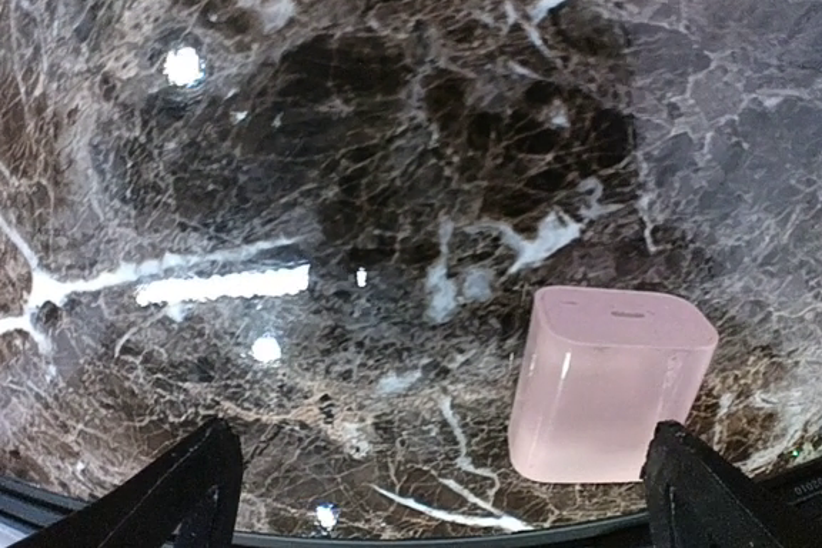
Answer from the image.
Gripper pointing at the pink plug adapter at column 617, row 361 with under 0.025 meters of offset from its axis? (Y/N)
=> N
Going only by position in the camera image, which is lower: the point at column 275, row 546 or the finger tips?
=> the point at column 275, row 546
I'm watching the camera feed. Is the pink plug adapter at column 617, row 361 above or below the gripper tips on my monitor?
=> above
